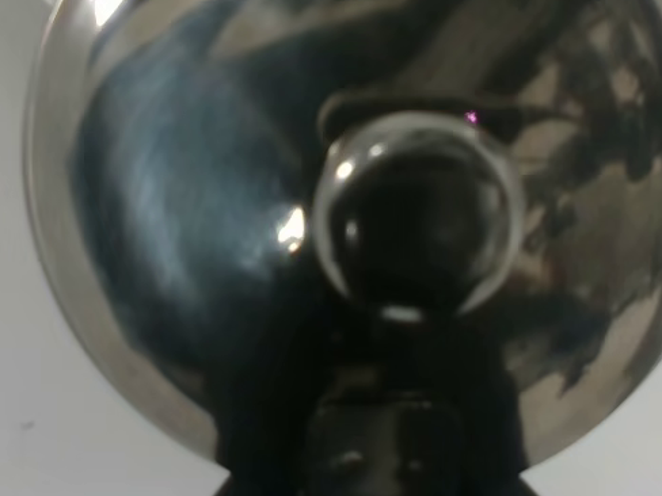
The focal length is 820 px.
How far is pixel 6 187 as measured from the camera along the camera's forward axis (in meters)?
0.336

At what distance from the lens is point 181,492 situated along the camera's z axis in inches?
13.19

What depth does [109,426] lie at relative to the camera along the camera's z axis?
0.330 m

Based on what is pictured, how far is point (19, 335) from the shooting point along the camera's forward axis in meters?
0.324

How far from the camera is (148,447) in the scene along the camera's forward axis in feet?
1.095

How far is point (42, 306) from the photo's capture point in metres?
0.331

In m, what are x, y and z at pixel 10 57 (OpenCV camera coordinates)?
(-0.132, -0.079, 0.343)

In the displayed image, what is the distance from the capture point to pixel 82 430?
1.065 feet

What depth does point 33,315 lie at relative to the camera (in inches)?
12.93

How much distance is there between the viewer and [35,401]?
320 mm
